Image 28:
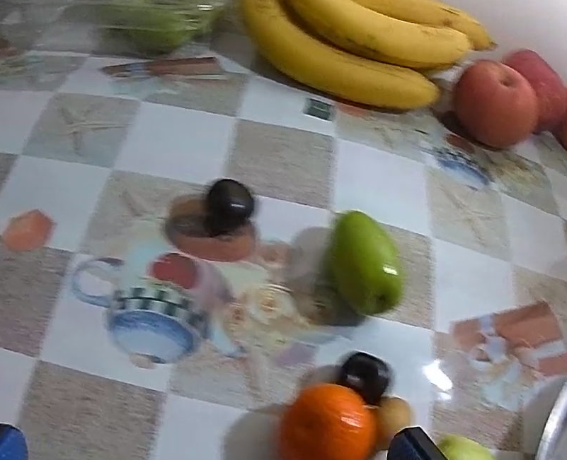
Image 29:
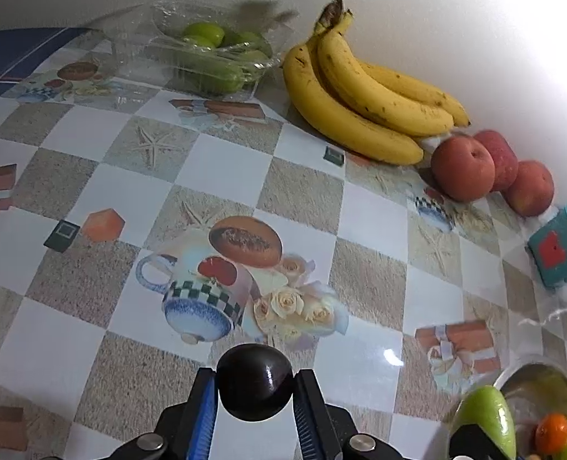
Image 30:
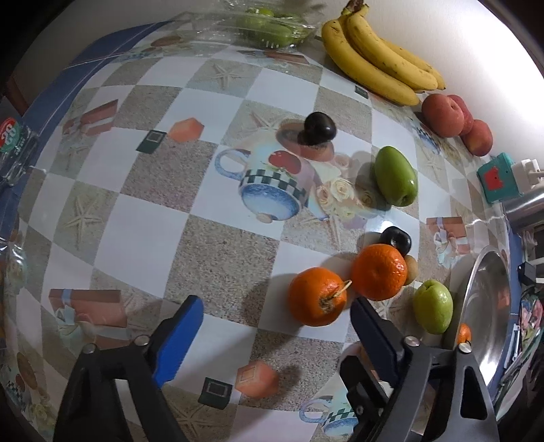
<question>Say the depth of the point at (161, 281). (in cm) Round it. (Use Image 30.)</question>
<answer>12 centimetres from the camera.</answer>
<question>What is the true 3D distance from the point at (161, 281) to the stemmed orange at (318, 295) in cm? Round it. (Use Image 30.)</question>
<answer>Around 10 centimetres, point to point.</answer>
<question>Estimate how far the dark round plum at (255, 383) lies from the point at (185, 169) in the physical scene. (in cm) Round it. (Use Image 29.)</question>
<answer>Just about 20 centimetres.</answer>
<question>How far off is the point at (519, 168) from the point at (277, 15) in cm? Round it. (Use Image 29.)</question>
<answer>About 37 centimetres apart.</answer>
